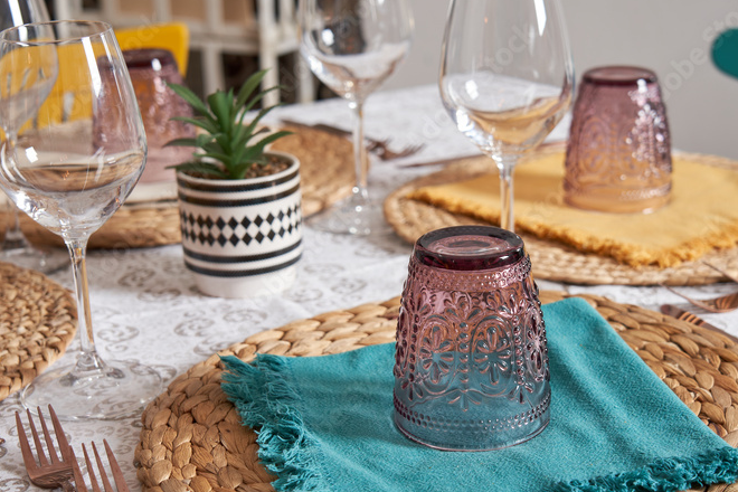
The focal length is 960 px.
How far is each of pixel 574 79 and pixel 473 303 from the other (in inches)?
13.4

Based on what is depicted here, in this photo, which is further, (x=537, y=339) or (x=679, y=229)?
(x=679, y=229)

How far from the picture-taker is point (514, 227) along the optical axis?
941mm

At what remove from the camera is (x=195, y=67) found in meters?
2.82

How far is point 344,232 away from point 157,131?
0.24m

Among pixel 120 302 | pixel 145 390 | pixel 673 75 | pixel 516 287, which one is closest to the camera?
pixel 516 287

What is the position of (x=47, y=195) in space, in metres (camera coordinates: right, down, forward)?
(-0.21, -0.03, 0.63)

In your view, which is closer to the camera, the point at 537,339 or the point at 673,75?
the point at 537,339

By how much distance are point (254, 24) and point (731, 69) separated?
135cm

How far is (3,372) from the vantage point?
2.33 ft

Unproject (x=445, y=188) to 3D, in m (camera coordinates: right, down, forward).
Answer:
(0.08, -0.06, 1.04)

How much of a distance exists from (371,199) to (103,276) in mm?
323

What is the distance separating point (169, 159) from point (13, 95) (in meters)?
0.49

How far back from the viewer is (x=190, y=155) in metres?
1.07

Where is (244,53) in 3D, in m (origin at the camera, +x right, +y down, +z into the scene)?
(-0.33, -0.52, 2.59)

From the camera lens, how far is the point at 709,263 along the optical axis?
86 cm

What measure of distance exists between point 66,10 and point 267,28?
0.64 meters

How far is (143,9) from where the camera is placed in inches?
105

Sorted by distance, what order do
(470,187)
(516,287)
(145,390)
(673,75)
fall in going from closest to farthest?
(516,287) < (145,390) < (470,187) < (673,75)

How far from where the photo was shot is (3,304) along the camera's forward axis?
32.6 inches

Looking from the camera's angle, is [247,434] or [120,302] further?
[120,302]

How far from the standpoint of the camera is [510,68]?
2.62 ft

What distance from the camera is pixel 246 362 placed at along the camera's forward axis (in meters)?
0.67
